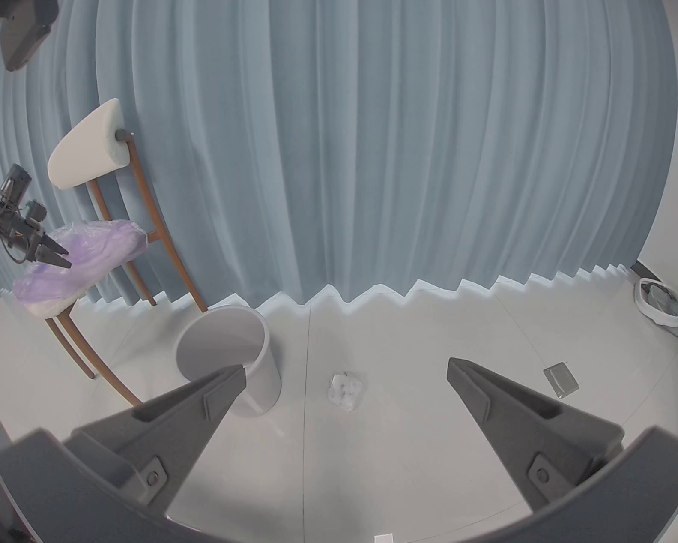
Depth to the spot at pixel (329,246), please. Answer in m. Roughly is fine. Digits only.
0.76
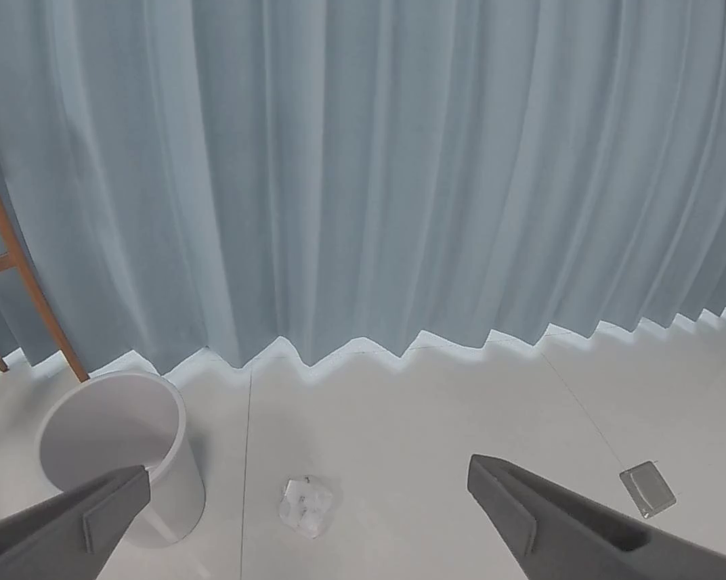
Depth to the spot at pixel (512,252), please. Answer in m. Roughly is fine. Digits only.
0.73
